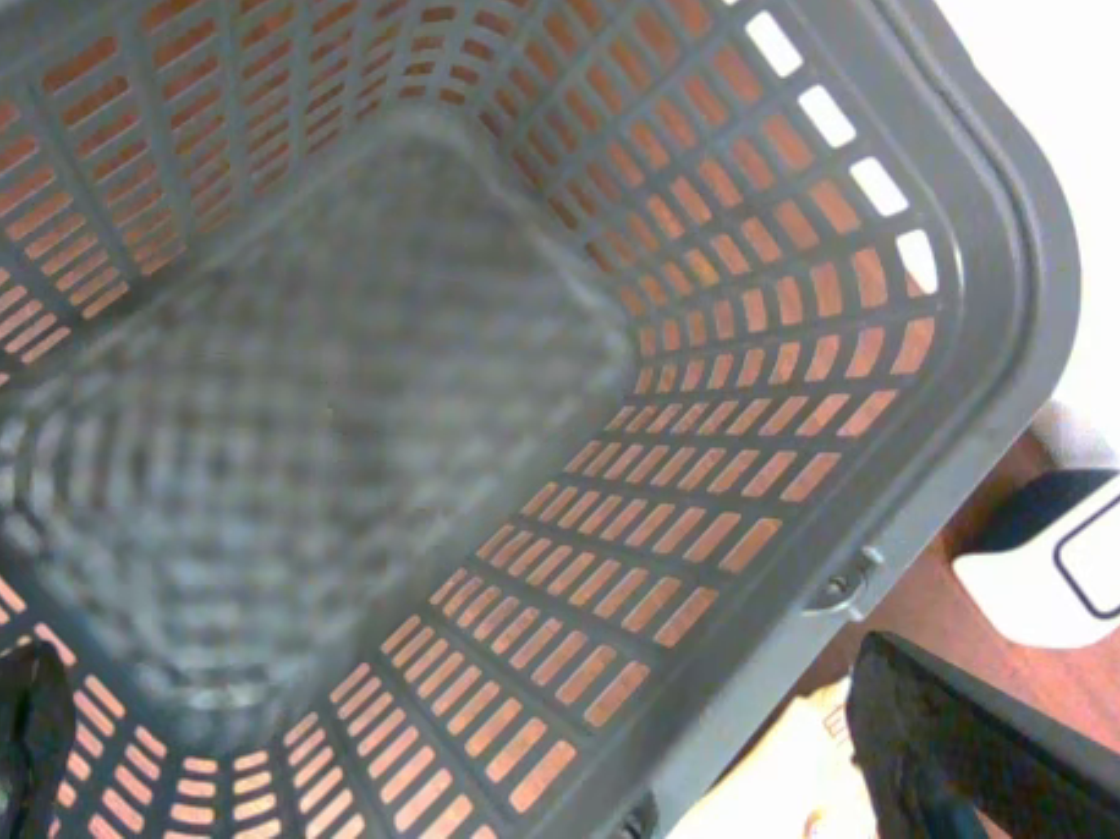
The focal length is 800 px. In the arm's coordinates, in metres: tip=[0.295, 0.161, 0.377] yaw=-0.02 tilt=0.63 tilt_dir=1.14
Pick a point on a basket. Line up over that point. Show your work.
Basket: at (385, 341)
Spot straight below the gripper: (281, 531)
Gap right in the image ≈ 0.056 m
Gap up in the image ≈ 0.110 m
Image right, in the arm's axes = (cos(yaw), sin(yaw)) = (cos(-0.02), sin(-0.02)) = (1.000, -0.020)
Image up, in the arm's axes = (-sin(yaw), cos(yaw)) = (0.020, 1.000)
Move = gap right * image right + gap up * image up = 0.056 * (1.000, -0.020) + 0.110 * (0.020, 1.000) = (0.058, 0.109) m
Goal = tip + move = (0.295, 0.161) + (0.058, 0.109) = (0.353, 0.270) m
Distance to move = sqrt(0.058^2 + 0.109^2) = 0.123 m
Lined up already (within 0.02 m)? 0.123 >= 0.02, so no
